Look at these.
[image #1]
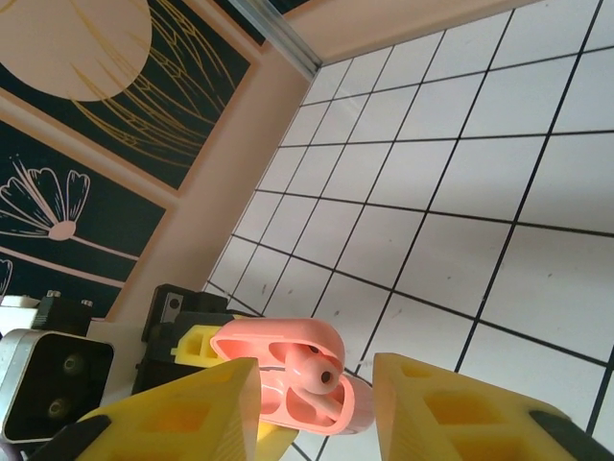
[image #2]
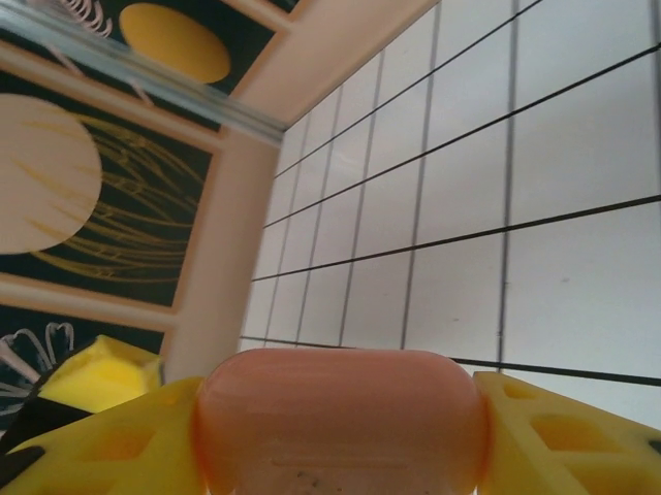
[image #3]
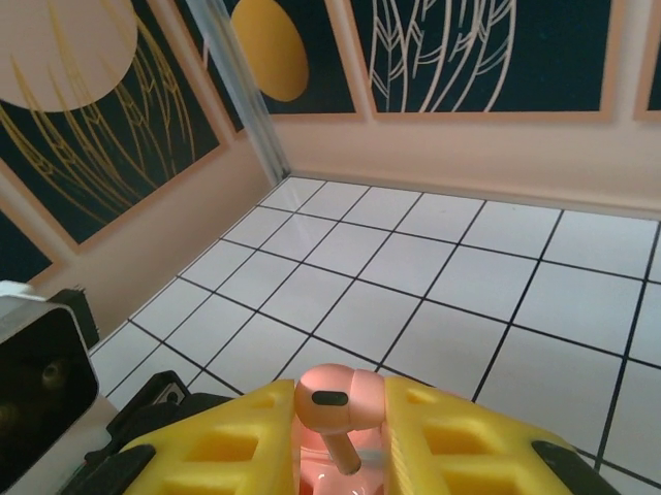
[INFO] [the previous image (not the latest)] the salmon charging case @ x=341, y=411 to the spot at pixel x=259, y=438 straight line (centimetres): 1.5
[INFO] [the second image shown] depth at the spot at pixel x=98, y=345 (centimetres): 19.5
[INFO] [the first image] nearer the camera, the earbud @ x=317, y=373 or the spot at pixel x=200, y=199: earbud @ x=317, y=373
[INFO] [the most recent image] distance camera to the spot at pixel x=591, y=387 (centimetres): 34.8
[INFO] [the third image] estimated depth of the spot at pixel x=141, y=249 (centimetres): 69.7
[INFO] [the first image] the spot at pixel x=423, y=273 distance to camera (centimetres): 40.4
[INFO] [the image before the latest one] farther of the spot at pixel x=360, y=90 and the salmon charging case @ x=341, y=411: spot at pixel x=360, y=90
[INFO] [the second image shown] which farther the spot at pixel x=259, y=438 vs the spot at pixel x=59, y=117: spot at pixel x=59, y=117
